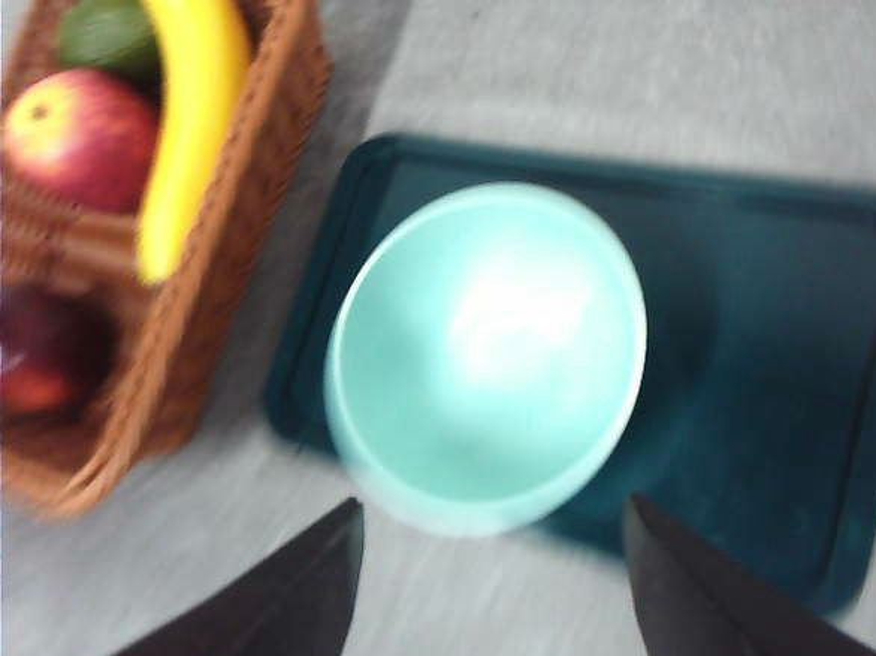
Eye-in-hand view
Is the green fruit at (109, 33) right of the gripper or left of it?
left
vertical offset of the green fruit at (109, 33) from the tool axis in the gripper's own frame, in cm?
up: 10.1 cm
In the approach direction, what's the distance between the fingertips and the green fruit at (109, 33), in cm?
27.7 cm
